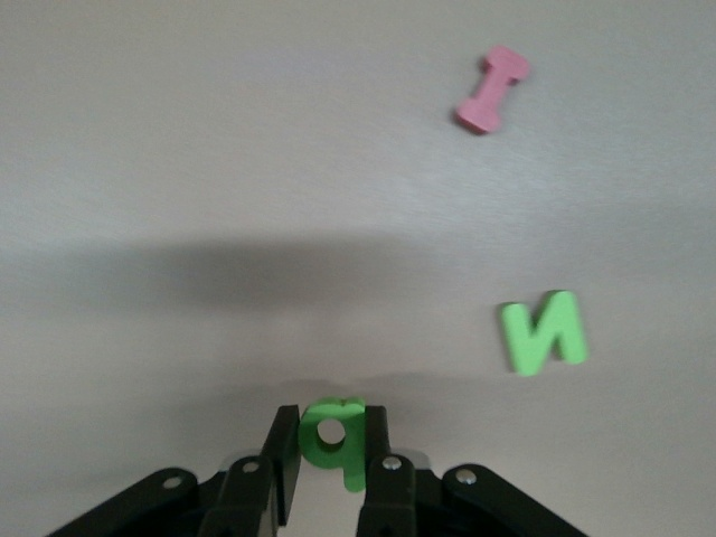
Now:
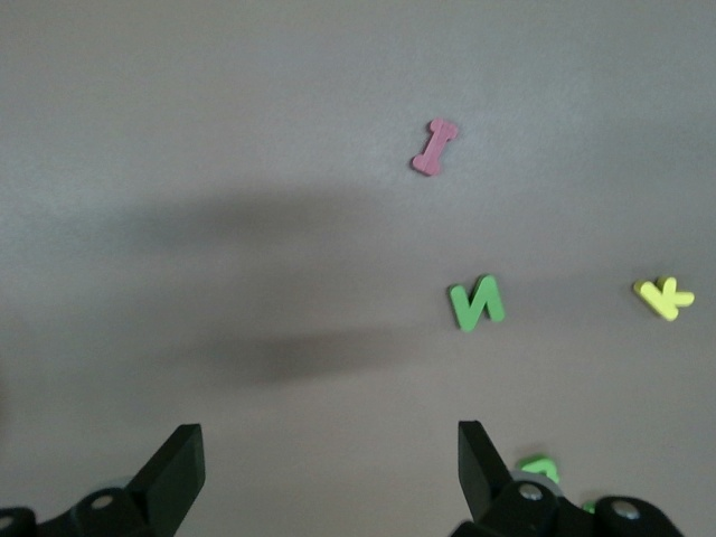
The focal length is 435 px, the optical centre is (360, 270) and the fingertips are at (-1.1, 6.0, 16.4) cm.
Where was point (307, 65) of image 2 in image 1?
out of view
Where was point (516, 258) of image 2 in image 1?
[605, 268]
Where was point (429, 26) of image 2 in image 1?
out of view
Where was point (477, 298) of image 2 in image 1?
[544, 325]
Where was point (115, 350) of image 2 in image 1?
out of view
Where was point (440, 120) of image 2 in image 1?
[502, 48]
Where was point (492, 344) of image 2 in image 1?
[564, 398]
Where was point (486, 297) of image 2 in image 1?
[557, 324]
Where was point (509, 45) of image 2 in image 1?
out of view
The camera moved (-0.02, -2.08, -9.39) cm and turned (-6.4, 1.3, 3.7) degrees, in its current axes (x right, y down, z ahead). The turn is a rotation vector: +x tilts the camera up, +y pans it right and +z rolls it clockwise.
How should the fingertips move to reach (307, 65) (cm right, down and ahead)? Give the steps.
Match in image 1: out of view, so can't triangulate
Depth by eye ≈ 25.2 cm
Right of the camera = (x − centre x) × depth ÷ focal length = (307 − 360) × 25.2 ÷ 435 = -3.1 cm
Down from the camera = (y − centre y) × depth ÷ focal length = (65 − 270) × 25.2 ÷ 435 = -11.9 cm
From the fingertips = (right, down, depth) − fingertips = (-3.1, -11.9, 25.2) − (-1.1, 6.0, 16.4) = (-2.0, -17.9, 8.8) cm
Between the fingers? no
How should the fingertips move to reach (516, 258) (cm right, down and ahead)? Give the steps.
Match in image 1: (605, 268)
Lens distortion: small
Corrected for the turn = (605, 268) rotated by (6.4, -1.3, -3.7) degrees = (592, 204)
Parallax in x = 592 − 516 = 76 px
Pixels from centre = 592 − 360 = 232 px
Depth = (focal length × move right − pixels from centre × move ahead) ÷ parallax = (435 × (-0.02) − 232 × (-9.39)) ÷ 76 = (-8.7 − (-2178.48)) ÷ 76 = 2169.78 ÷ 76 = 28.5 cm
Right of the camera = (x − centre x) × depth ÷ focal length = (516 − 360) × 28.5 ÷ 435 = 10.2 cm
Down from the camera = (y − centre y) × depth ÷ focal length = (258 − 270) × 28.5 ÷ 435 = -0.8 cm
From the fingertips = (right, down, depth) − fingertips = (10.2, -0.8, 28.5) − (-1.1, 6.0, 16.4) = (11.3, -6.8, 12.1) cm
Between the fingers? no
